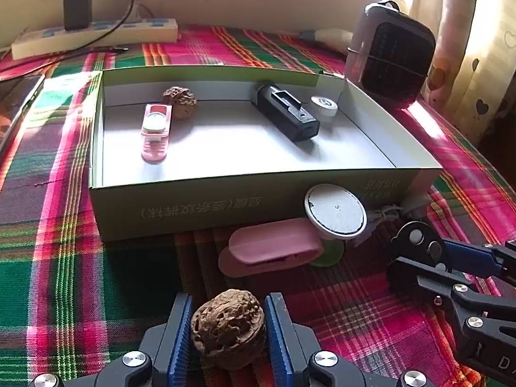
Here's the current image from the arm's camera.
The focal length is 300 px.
### Which way should a virtual pan shift the view, left or right, so that the pink clip drifts toward the edge?
Right

### For a time-of-flight sensor at the lens, would the pink clip or the brown walnut return its echo earlier? Answer the brown walnut or the pink clip.
The brown walnut

### If the camera fired its flash, would the brown walnut catch more of that light than the pink clip?
Yes

### With the camera turning leftward, would whatever is at the centre of the current view leave the shot earlier or later than the green box at [180, 207]?
Earlier

